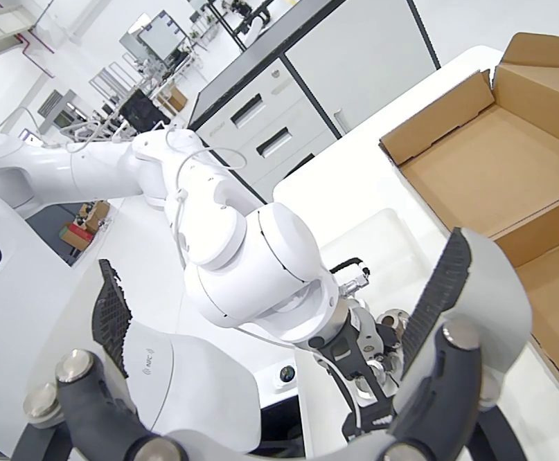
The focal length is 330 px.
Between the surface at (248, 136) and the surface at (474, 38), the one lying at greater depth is the surface at (474, 38).
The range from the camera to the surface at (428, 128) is 2.0 feet.
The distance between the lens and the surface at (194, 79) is 16.9 feet.
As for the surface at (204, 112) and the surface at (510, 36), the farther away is the surface at (510, 36).
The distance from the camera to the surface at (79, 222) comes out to 17.2 feet.
